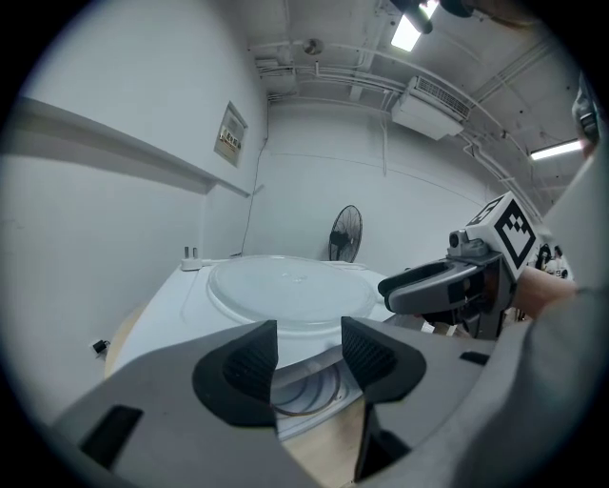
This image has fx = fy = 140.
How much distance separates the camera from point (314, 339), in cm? 11 centimetres
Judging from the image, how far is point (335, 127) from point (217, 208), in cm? 190 centimetres
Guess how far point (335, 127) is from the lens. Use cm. 170 centimetres
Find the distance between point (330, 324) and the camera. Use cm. 13 centimetres
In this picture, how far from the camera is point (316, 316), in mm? 144 millimetres
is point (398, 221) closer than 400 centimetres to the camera yes
